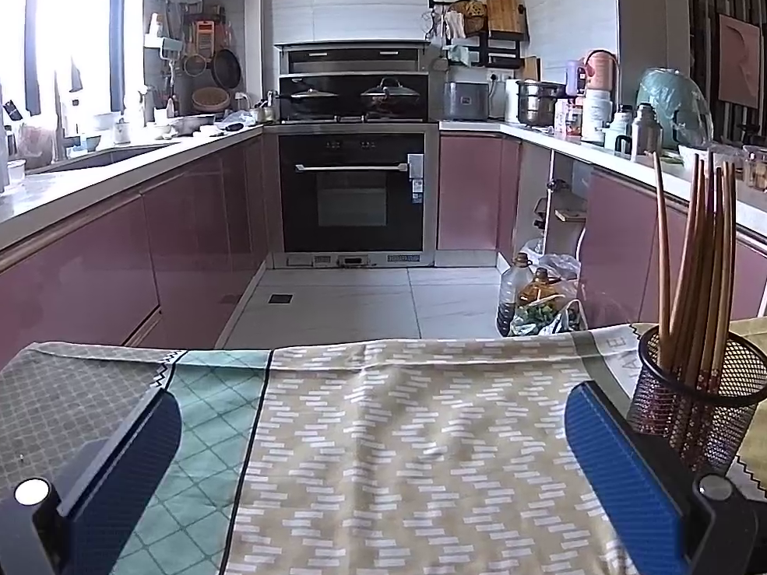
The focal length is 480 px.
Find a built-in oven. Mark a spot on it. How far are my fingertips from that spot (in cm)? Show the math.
Where the fingertips would meet: at (371, 378), depth ≈ 13.1 cm
Built-in oven: at (357, 191), depth ≈ 249.9 cm
Ahead = object depth - fingertip depth = 249.9 - 13.1 = 236.8 cm
Right of the fingertips ≈ -7.5 cm
Down from the fingertips ≈ -36.1 cm
Total distance = √(ahead² + right² + down²) = √(236.8² + (-7.5)² + (-36.1)²) = 239.7 cm
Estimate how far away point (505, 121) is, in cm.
247.7
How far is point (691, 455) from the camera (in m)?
0.20
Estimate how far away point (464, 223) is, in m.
2.57
